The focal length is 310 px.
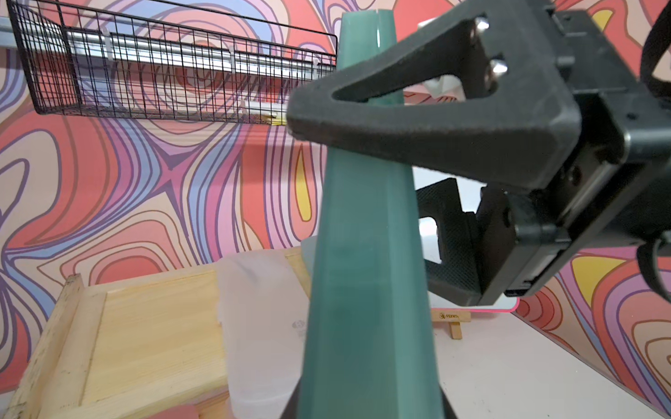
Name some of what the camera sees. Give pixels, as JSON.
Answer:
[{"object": "frosted clear pencil case", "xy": [261, 334]}]

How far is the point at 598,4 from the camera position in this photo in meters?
0.504

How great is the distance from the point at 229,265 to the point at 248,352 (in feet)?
0.463

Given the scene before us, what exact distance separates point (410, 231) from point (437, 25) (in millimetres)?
69

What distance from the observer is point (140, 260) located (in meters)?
0.568

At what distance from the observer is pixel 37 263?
0.517m

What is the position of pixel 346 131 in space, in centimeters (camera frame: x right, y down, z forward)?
(0.4, -2.2, 9.5)

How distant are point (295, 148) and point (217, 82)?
0.538 feet

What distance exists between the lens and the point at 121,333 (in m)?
0.287

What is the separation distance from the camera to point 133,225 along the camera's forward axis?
55.3 cm

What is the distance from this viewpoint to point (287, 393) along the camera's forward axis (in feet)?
0.653

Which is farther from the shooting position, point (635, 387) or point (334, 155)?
point (635, 387)

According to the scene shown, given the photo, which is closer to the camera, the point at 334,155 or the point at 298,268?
the point at 334,155

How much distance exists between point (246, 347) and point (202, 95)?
1.421ft

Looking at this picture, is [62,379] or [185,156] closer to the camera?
[62,379]

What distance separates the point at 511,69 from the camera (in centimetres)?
8.2

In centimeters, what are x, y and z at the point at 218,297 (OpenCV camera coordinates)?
(-11.8, 8.5, 33.5)

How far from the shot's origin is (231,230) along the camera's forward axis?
0.616 metres
